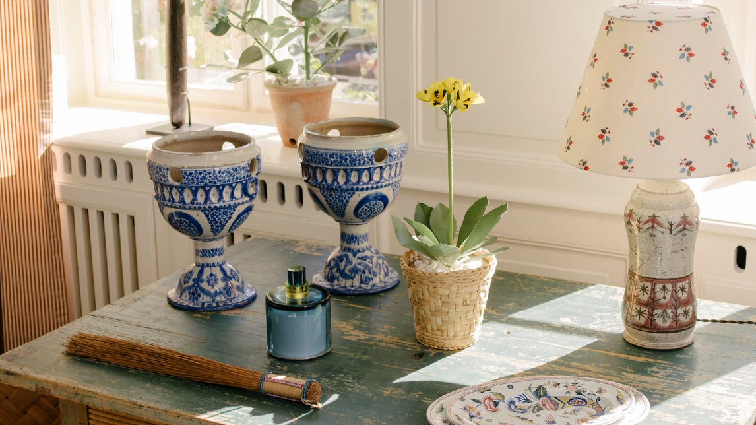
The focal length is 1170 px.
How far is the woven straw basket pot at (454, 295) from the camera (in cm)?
178.7
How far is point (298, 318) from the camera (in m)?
1.77
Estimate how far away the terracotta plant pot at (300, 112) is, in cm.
263.7
